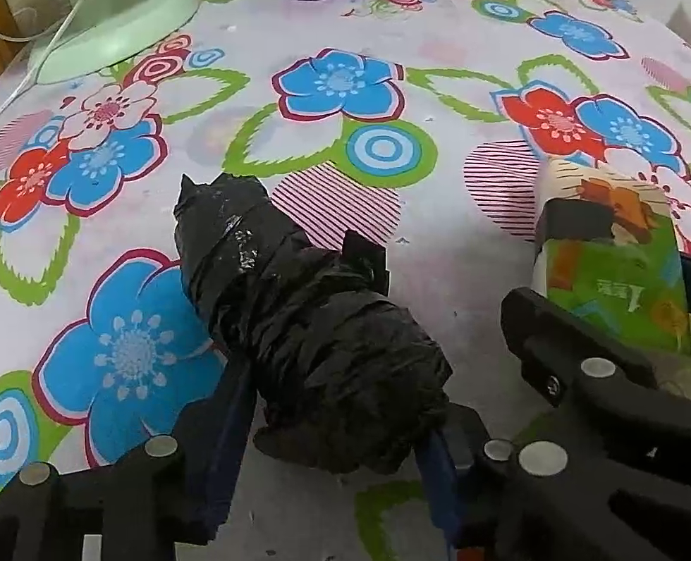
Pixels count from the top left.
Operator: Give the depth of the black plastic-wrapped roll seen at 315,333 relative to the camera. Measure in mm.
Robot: about 98mm
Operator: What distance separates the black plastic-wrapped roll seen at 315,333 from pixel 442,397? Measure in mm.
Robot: about 32mm
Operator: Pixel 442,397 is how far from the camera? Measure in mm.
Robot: about 90mm
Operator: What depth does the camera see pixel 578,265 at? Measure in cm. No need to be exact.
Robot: about 11cm
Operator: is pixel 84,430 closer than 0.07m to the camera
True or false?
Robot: false
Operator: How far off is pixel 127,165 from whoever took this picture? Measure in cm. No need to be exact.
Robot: about 20cm
